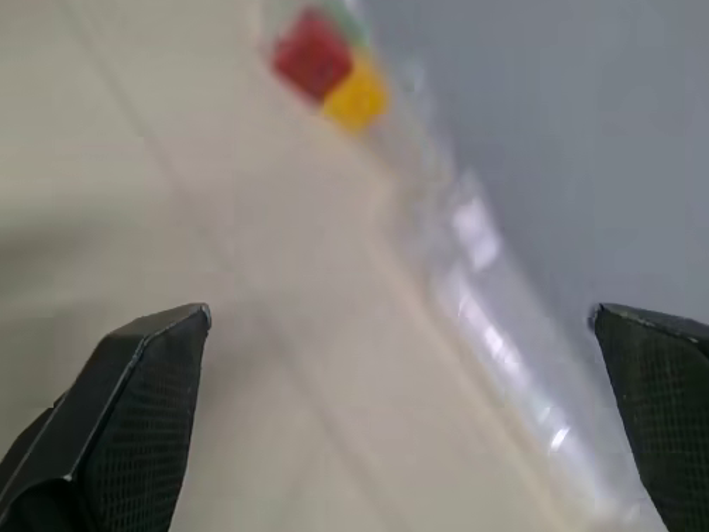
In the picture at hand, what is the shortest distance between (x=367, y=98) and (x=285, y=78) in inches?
2.42

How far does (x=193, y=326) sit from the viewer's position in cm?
9.2

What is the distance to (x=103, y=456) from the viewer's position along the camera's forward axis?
0.192 ft

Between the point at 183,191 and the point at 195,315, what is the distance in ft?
0.53

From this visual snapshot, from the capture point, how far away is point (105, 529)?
58 mm

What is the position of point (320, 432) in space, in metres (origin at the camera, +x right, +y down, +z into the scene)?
(-0.013, 0.067, 0.221)

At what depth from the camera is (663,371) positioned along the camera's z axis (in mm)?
81

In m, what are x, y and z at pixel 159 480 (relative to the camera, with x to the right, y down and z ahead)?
(-0.026, 0.029, 0.073)

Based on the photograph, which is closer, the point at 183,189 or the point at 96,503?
the point at 96,503

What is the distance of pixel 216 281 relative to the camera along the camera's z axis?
223mm

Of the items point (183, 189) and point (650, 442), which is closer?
point (650, 442)

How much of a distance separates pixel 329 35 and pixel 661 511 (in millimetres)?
343

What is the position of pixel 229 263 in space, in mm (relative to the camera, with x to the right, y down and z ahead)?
(-54, -1, 236)

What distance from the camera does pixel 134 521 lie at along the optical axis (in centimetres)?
6.5

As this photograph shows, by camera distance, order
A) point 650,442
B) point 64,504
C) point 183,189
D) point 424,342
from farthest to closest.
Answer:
point 424,342 → point 183,189 → point 650,442 → point 64,504

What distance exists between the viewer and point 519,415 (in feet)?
1.20

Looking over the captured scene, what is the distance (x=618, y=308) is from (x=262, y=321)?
158 mm

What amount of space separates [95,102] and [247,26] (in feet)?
0.63

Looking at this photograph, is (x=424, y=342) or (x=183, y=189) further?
(x=424, y=342)

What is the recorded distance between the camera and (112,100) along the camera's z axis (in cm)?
23.9

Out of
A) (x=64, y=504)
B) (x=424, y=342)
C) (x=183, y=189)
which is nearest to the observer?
(x=64, y=504)

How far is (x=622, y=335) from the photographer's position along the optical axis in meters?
0.10

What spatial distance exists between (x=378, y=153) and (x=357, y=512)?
1.008 feet
